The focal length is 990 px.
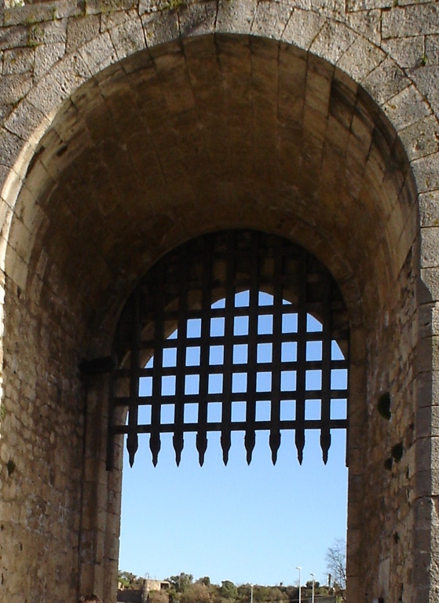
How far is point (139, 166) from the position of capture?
7.72m

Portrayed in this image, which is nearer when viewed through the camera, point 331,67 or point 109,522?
point 331,67

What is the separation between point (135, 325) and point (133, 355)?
10.5 inches

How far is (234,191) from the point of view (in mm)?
8234

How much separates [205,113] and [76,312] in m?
2.12

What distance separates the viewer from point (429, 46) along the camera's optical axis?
20.4ft

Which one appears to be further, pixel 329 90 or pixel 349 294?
pixel 349 294

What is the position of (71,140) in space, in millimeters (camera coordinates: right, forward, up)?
(-1053, 7039, 1139)

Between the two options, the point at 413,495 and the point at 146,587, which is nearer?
the point at 413,495

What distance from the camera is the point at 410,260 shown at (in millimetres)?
6281

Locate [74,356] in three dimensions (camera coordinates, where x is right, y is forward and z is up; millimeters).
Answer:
(-1225, 8367, -460)

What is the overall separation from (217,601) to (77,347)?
2285cm

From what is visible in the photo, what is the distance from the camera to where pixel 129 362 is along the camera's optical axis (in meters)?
8.95

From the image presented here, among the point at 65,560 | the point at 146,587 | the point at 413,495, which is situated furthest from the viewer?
the point at 146,587

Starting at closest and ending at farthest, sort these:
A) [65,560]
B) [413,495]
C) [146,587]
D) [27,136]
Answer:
[413,495], [27,136], [65,560], [146,587]

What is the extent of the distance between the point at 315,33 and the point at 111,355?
3593mm

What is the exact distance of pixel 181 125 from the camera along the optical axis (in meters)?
7.41

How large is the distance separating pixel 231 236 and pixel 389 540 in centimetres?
319

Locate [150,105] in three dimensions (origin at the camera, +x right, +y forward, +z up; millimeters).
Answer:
(-497, 7137, 1409)

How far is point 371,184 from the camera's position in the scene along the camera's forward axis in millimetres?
6824

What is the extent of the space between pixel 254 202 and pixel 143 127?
1.39m

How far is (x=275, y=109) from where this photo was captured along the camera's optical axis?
708cm

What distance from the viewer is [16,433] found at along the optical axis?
7.07 m
